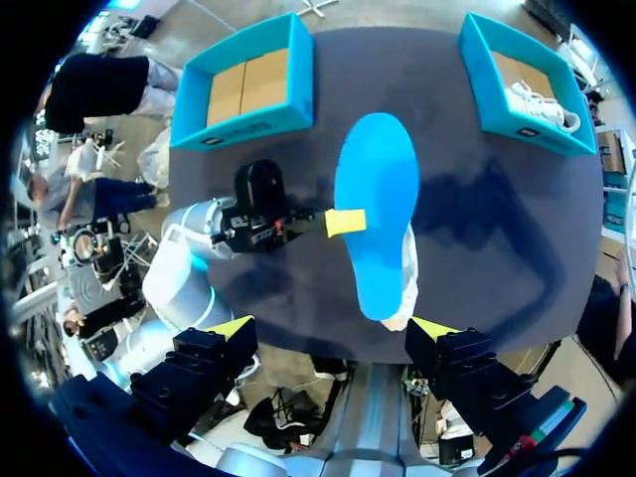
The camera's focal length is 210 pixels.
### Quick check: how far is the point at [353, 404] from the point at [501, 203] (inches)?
About 34 in

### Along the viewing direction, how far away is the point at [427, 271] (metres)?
About 0.46 m

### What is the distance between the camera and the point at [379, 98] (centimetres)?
About 39 cm

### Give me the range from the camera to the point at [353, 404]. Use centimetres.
About 67 cm

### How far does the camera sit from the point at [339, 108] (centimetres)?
About 42 cm

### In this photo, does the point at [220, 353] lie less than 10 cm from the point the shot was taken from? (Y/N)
Y

